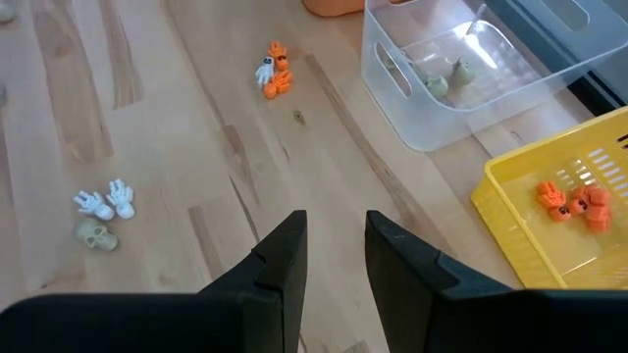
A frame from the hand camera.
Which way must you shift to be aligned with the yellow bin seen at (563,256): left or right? Right.
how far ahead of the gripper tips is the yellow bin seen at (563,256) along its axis 5.0 in.
